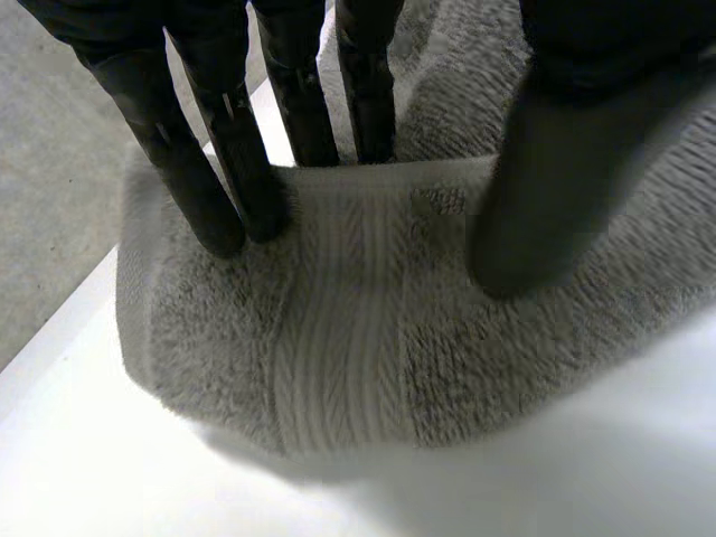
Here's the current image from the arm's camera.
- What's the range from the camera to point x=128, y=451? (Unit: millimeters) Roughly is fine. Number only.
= 294
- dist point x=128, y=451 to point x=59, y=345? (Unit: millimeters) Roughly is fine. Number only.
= 240
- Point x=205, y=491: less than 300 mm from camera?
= yes
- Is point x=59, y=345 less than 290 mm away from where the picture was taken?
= no
